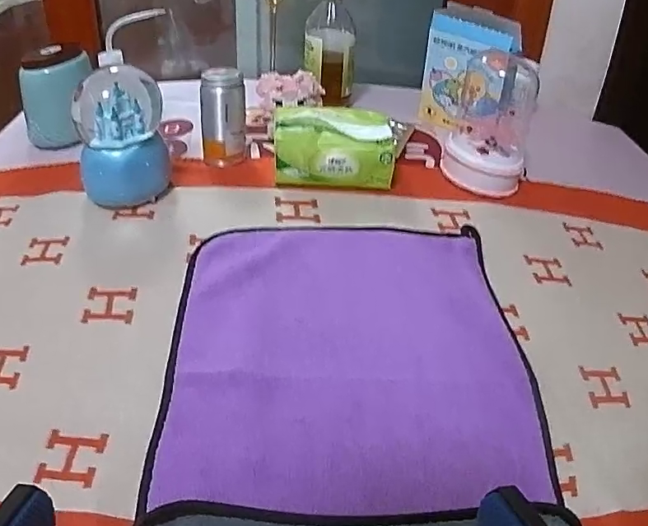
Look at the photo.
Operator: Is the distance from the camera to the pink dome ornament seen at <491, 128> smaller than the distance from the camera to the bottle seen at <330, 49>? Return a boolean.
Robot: True
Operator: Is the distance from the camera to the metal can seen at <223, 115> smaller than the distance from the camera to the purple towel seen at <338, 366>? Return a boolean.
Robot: False
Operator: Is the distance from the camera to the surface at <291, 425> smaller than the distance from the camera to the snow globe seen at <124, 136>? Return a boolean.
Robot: True
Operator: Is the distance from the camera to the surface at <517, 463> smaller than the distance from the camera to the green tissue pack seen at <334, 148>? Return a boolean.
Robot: True
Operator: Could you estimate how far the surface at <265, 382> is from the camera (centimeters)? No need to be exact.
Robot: 36 cm, roughly.
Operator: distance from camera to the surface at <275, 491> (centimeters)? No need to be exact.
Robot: That's 30 cm.
